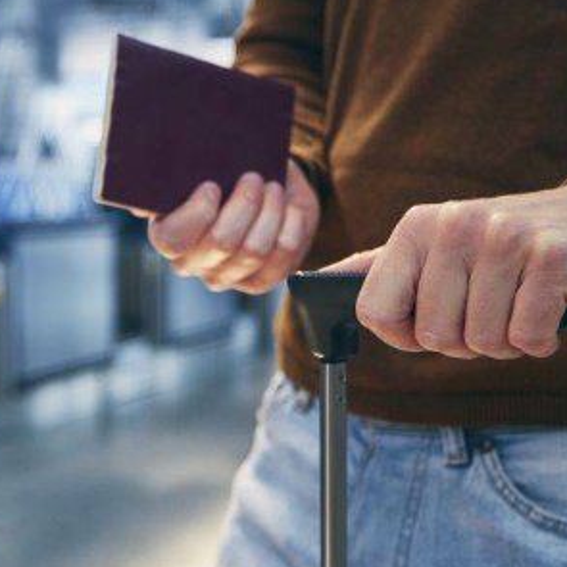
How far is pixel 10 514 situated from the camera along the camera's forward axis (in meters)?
4.11

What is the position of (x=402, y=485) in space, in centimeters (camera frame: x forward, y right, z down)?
(90, 8, 13)

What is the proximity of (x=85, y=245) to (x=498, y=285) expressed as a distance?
572 cm

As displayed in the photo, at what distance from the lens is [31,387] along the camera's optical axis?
5638 mm

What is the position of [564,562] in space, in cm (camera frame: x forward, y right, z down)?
(84, 17, 17)

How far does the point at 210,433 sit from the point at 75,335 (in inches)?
40.9

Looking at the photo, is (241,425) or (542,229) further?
(241,425)

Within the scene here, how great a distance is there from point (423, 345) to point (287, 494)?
317 millimetres

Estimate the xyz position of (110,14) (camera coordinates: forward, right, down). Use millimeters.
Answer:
(14505, -1882, -2932)

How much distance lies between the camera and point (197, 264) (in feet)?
3.15

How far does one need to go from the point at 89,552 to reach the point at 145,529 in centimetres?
27

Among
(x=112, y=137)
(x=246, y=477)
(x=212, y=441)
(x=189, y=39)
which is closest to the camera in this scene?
(x=112, y=137)

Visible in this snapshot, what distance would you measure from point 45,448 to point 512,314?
183 inches

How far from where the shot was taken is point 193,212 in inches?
35.8

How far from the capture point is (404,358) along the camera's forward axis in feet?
2.98

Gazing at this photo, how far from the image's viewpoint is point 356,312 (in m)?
0.70

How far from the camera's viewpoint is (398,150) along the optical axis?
0.93 m

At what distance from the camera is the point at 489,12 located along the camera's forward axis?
89 cm

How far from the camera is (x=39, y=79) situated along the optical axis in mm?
14655

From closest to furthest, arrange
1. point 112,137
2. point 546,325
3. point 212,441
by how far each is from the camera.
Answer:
point 546,325 < point 112,137 < point 212,441

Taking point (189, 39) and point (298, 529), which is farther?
point (189, 39)

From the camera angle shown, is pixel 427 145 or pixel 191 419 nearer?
pixel 427 145

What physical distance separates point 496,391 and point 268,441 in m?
0.21
